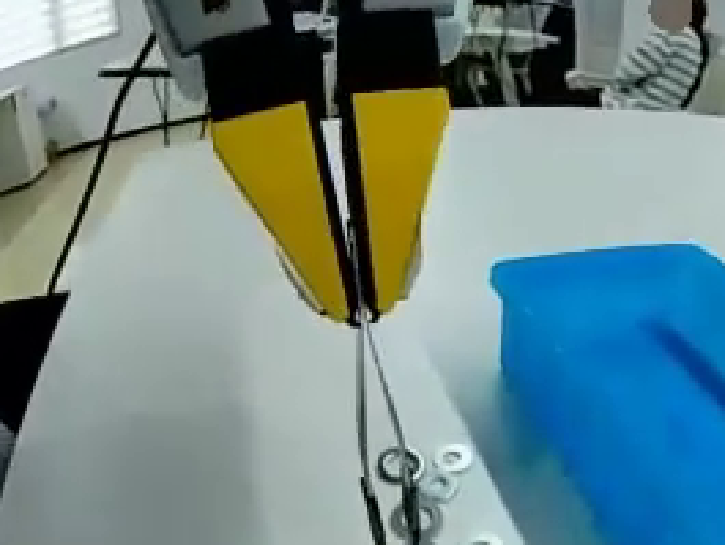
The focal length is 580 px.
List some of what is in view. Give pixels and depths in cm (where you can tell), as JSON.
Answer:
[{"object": "thin steel tweezers", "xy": [365, 434]}, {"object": "blue rectangular plastic container", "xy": [701, 417], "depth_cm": 22.3}]

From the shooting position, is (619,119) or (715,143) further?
(619,119)

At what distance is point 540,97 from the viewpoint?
2.34 meters

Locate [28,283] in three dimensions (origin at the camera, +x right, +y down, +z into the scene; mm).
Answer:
(-1449, -32, 2226)

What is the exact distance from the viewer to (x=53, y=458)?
9.35 inches

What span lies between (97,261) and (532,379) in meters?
0.35

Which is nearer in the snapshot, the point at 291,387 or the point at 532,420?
the point at 532,420

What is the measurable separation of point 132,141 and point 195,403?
4250 mm

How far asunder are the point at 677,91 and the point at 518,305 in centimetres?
199.2

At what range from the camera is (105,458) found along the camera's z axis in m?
0.23

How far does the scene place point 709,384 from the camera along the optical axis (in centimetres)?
24.0

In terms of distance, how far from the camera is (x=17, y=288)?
2.20 metres

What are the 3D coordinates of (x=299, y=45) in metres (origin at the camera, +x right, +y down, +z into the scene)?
(-0.015, -0.051, 0.122)

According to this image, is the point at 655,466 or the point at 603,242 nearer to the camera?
the point at 655,466

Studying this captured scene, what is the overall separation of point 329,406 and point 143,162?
540 millimetres

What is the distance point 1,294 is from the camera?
85.80 inches

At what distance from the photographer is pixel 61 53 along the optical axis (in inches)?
145.72

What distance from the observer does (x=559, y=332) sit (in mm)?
266
